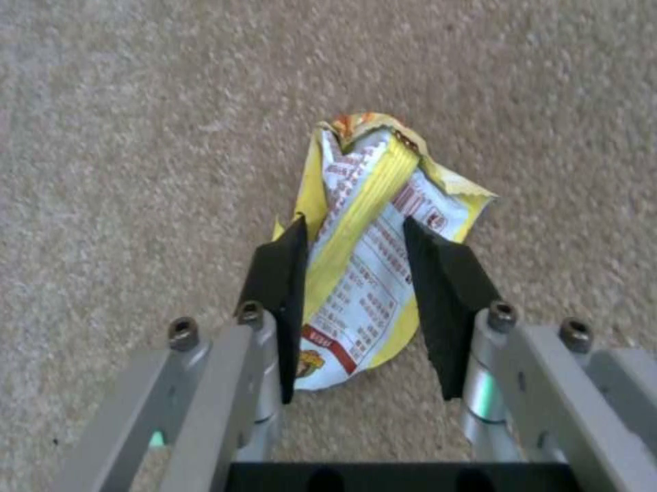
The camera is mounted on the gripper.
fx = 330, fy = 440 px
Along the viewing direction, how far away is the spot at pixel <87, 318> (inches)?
Estimated at 7.3 inches.
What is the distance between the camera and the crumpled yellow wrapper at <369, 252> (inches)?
That's 5.1 inches.
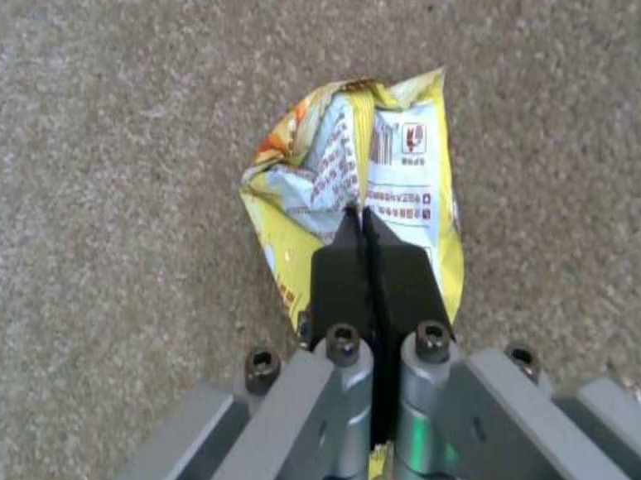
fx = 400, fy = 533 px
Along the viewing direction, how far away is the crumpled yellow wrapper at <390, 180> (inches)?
Estimated at 5.4 inches.
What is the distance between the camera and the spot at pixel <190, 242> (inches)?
That's 6.7 inches.
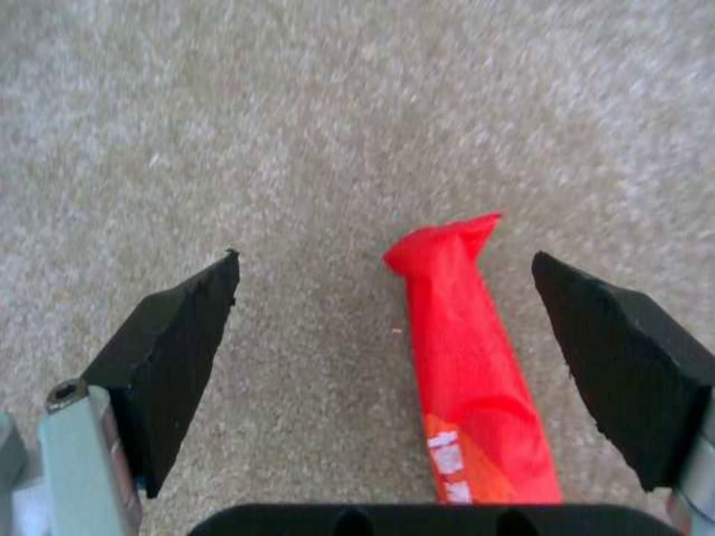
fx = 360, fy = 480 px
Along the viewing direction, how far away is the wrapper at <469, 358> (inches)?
Estimated at 5.8 inches.
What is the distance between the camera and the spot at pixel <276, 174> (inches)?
That's 7.6 inches.
